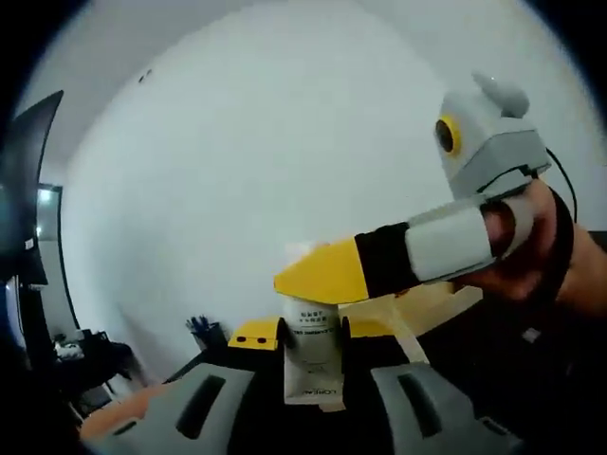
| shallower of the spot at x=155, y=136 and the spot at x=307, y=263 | The spot at x=307, y=263 |
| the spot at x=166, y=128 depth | 615 mm |
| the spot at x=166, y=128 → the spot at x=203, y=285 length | 661 mm |
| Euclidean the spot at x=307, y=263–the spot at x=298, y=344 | 51 mm |
